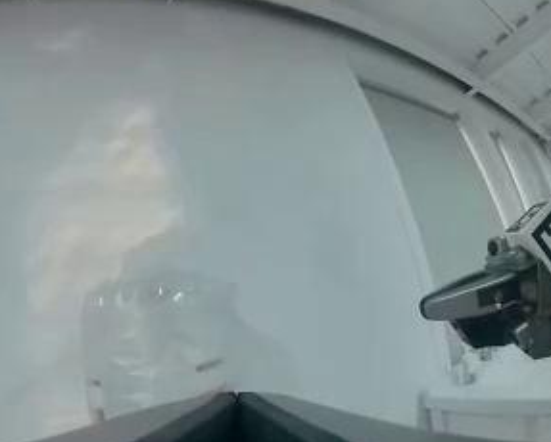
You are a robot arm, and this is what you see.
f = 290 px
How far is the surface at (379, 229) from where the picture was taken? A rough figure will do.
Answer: Roughly 105cm.
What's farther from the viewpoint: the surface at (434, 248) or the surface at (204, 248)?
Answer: It would be the surface at (434, 248).
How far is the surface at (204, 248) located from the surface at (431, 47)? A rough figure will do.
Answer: About 194cm.
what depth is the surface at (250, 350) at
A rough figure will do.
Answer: Looks like 68cm.
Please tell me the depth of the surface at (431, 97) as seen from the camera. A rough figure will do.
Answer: The camera is 179cm from the surface at (431, 97).
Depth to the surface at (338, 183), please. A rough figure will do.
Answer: Depth: 104cm.
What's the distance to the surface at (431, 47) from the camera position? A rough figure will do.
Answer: It's about 168cm away.
